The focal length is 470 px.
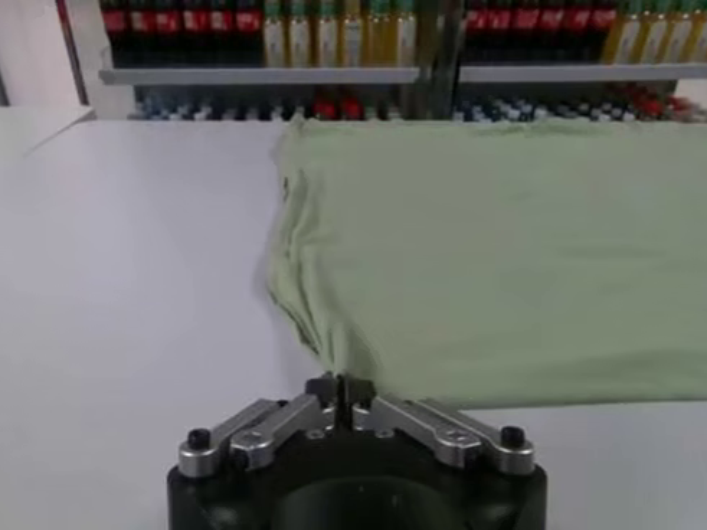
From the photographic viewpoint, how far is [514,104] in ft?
5.130

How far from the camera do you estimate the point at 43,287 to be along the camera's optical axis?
0.296 m

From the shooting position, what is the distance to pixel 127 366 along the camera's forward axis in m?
0.244

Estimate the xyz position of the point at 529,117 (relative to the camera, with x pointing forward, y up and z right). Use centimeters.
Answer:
(146.2, 44.1, 52.2)

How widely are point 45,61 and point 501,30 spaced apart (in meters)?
1.736

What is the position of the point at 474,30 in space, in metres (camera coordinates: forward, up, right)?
(1.333, 0.644, 0.330)

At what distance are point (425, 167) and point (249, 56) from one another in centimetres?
100.1

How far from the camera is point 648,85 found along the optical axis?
1.640 metres

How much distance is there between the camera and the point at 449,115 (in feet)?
4.384

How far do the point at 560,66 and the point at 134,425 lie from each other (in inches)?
58.37

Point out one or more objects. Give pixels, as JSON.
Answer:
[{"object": "shirt", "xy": [527, 245]}]

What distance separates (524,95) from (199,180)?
147.2cm

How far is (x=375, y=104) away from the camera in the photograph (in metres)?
1.576

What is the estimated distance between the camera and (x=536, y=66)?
1364 mm

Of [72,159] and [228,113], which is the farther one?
[228,113]

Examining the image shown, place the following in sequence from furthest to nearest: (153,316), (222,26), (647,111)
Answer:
(647,111) > (222,26) > (153,316)

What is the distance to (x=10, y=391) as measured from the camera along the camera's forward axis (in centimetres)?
22.5
